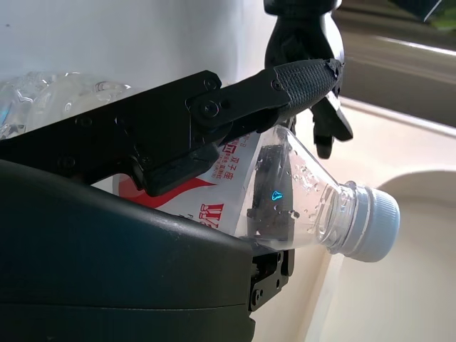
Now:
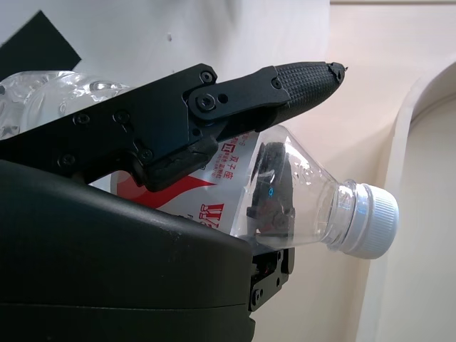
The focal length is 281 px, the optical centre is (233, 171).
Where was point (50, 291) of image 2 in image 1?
on the gripper
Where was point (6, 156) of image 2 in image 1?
on the gripper
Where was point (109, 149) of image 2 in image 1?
on the gripper
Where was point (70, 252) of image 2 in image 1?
on the gripper
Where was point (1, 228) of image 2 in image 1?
on the gripper
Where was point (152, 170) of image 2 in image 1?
on the gripper
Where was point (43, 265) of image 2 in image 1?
on the gripper
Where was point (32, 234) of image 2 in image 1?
on the gripper
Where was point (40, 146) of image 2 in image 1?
on the gripper
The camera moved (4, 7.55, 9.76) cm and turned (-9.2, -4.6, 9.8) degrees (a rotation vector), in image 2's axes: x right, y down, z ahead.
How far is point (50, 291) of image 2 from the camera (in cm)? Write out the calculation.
Same point in image 1: it moves with the camera, so can't triangulate
Depth by eye ≈ 4.9 cm
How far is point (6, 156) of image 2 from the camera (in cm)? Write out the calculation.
Same point in image 1: it moves with the camera, so can't triangulate
Depth by eye ≈ 6.2 cm
